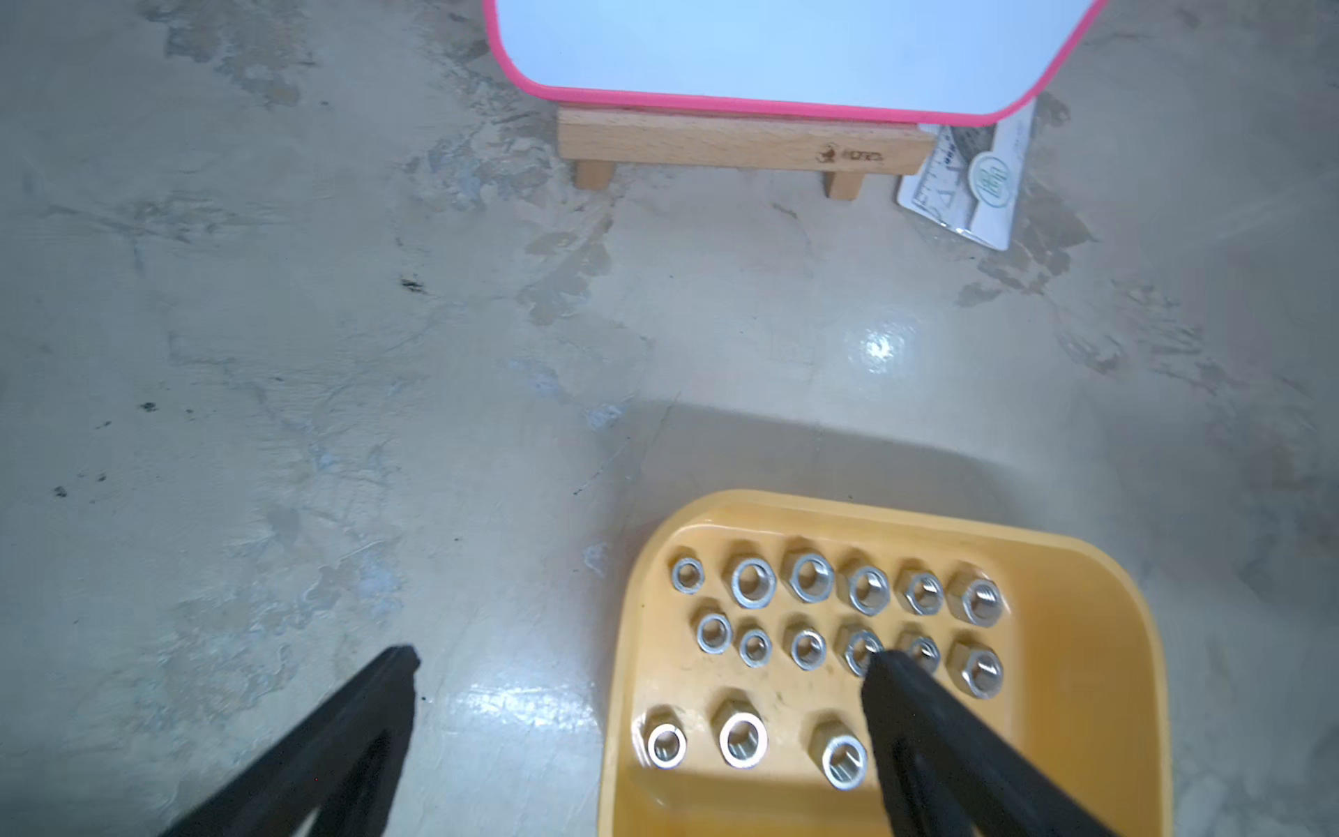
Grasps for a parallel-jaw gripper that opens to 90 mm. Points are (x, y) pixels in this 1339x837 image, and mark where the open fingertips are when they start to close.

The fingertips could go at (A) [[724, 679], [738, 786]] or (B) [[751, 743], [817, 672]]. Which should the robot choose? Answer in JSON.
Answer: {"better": "A", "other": "finger_hits_object"}

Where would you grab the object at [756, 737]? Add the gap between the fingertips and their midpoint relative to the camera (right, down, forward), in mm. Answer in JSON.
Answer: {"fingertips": [[700, 764], [774, 697]], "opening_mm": 48, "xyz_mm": [45, 154, 238]}

